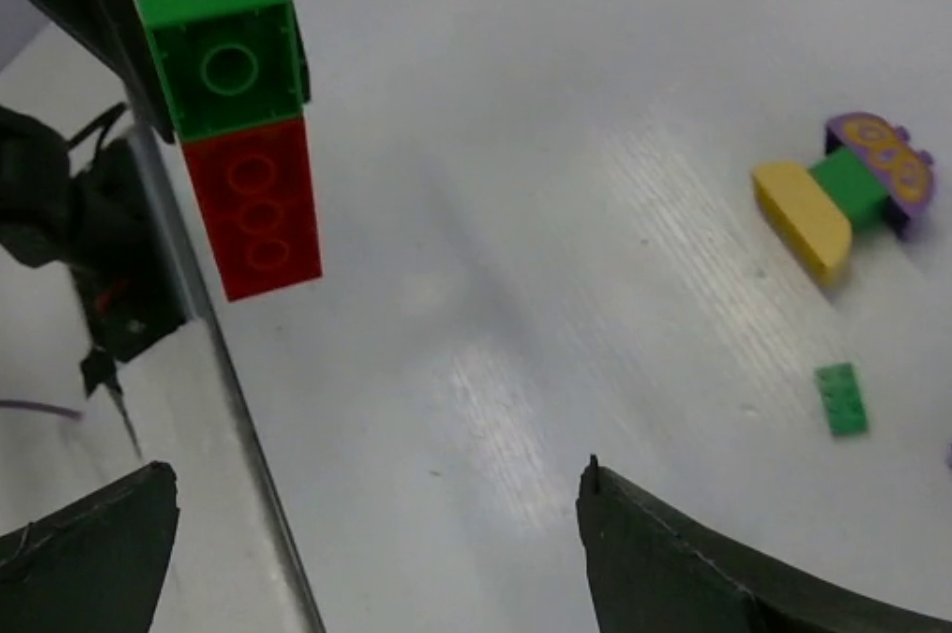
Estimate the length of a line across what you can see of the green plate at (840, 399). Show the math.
Actual size ≈ 3.4 cm
Edge pixels: (832, 366), (852, 436)
Apparent size = √((852 - 832)² + (436 - 366)²) = 73 px
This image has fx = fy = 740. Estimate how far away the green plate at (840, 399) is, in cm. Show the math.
Distance = focal length · actual size / apparent size = 740 · 3.4 / 73 = 34.5 cm
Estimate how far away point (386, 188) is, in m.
0.50
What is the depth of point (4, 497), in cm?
64.3
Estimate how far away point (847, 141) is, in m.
0.34
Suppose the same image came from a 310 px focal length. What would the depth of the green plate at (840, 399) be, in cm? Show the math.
Distance = focal length · actual size / apparent size = 310 · 3.4 / 73 = 14.4 cm
